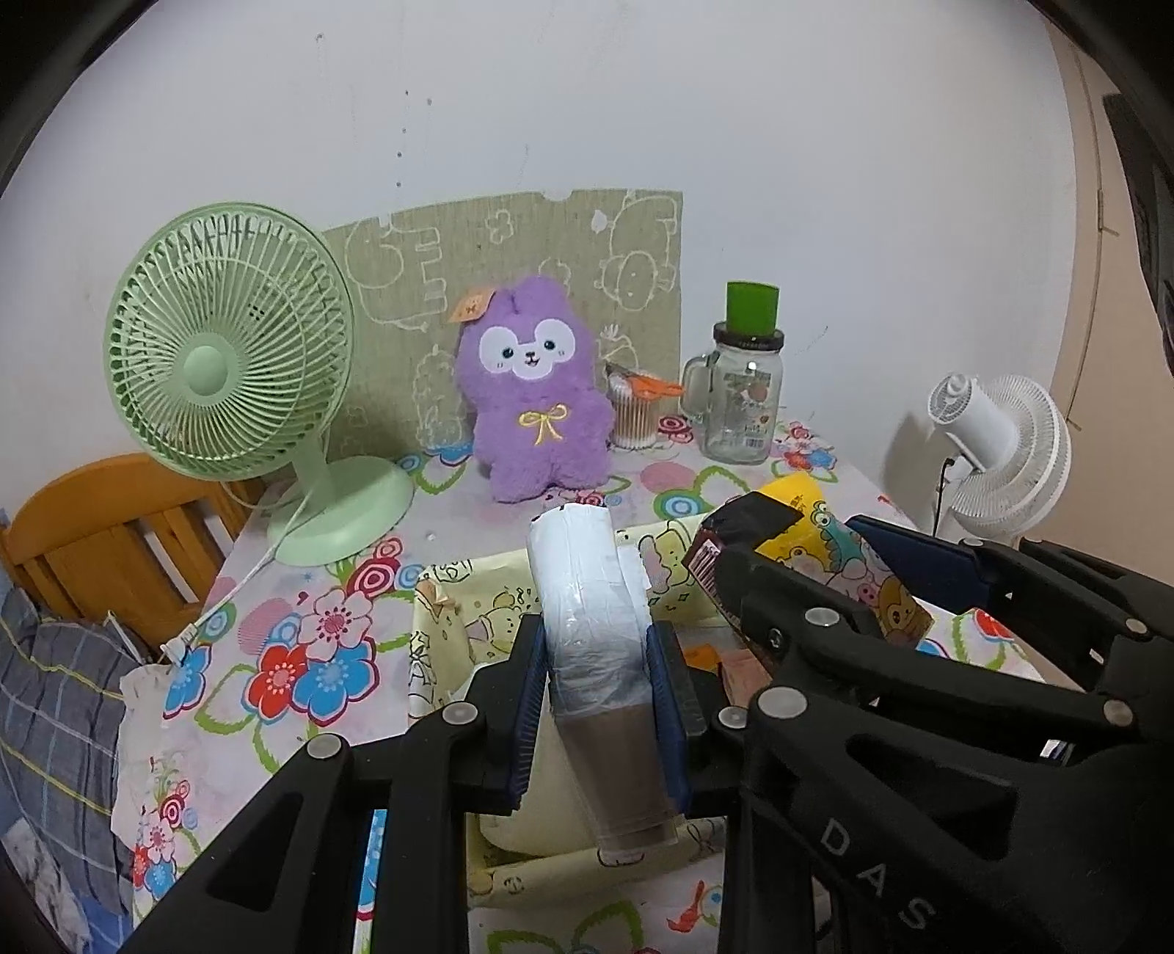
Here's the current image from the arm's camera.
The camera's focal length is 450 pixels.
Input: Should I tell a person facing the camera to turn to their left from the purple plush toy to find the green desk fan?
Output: no
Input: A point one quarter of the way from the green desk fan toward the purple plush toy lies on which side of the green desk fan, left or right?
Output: right
